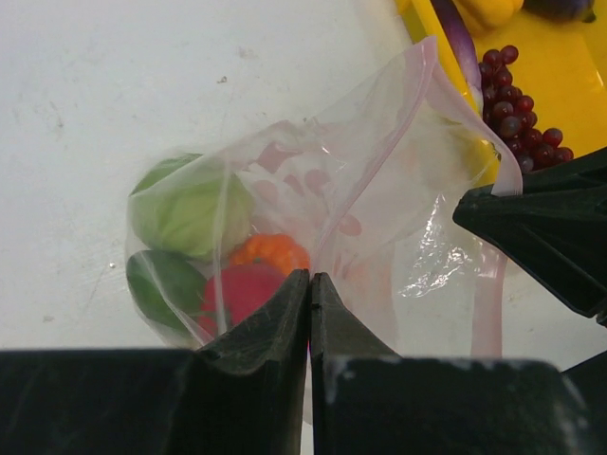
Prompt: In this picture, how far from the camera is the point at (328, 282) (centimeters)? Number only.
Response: 12.8

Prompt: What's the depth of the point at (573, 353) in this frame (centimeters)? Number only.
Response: 44.3

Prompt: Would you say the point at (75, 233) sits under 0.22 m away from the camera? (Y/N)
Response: N

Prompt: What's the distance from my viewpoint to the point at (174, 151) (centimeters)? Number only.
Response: 41.5

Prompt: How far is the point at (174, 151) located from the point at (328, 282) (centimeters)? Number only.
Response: 33.0

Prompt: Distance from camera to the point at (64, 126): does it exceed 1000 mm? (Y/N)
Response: N

